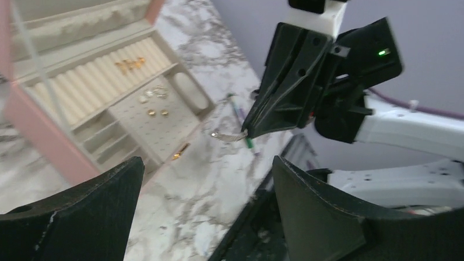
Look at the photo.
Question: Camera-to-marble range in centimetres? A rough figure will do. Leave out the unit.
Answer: 44

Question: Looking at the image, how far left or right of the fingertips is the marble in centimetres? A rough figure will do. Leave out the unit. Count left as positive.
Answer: 3

